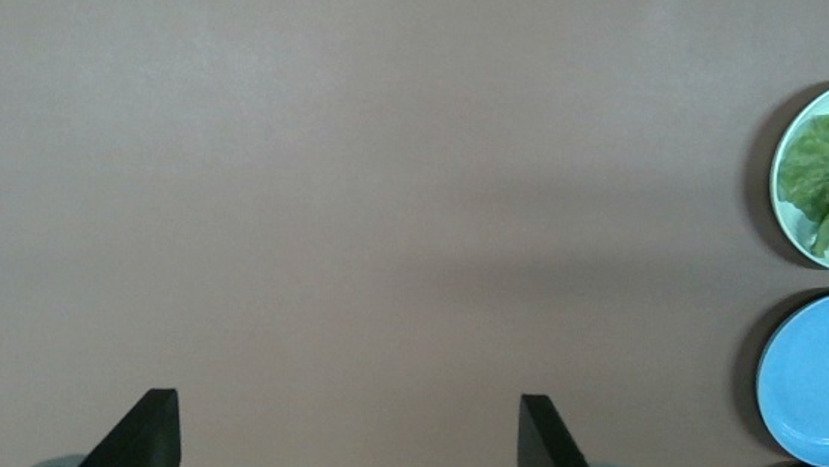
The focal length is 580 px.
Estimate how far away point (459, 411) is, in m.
0.626
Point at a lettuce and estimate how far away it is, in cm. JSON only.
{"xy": [820, 160], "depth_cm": 58.1}
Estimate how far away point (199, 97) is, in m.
0.578
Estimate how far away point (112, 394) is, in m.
0.619
